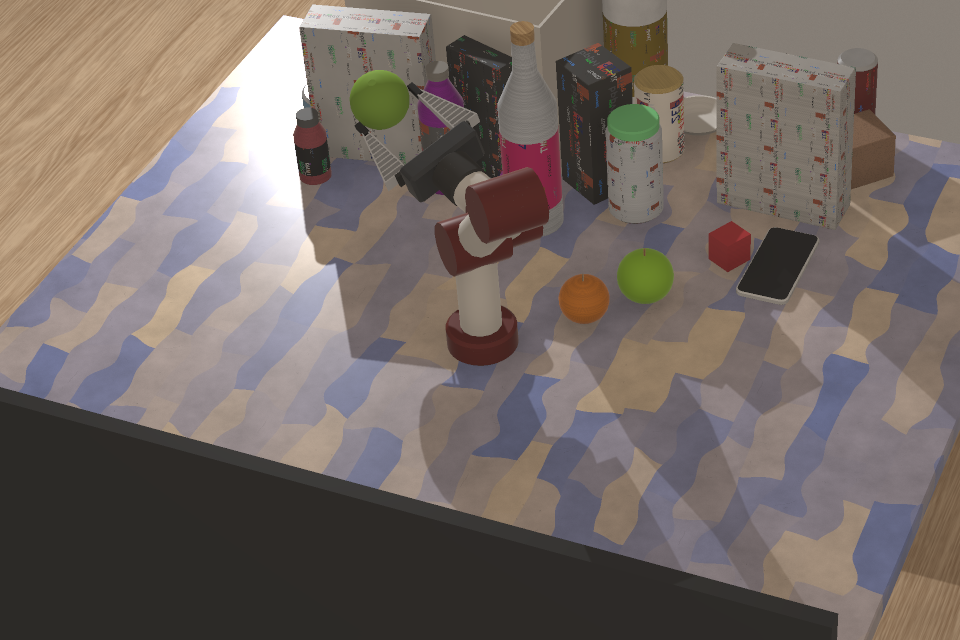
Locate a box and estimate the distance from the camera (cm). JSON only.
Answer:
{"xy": [784, 135], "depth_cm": 290.9}

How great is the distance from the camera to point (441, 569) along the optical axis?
2.379 meters

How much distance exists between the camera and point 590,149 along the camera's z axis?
298.7 cm

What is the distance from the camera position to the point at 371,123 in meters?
2.903

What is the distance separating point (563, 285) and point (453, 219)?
199mm

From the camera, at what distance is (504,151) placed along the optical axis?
293.3cm

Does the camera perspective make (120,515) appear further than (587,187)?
No

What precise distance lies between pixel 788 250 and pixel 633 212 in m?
0.210

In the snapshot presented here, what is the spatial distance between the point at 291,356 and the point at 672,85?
0.634 metres

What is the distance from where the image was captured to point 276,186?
10.258ft

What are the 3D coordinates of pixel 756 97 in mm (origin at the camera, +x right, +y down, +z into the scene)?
(350, -282, 2891)

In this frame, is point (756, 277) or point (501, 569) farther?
point (756, 277)

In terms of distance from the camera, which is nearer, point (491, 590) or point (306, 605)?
point (491, 590)

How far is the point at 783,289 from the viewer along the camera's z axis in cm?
287.0

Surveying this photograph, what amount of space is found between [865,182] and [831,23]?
21.12 inches

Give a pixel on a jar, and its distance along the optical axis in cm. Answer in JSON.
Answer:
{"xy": [634, 163], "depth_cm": 293.7}

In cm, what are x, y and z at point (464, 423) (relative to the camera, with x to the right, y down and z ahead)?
(-1.9, 12.4, 273.2)

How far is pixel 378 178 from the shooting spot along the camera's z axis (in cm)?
312.4

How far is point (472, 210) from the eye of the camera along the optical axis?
257.0 cm
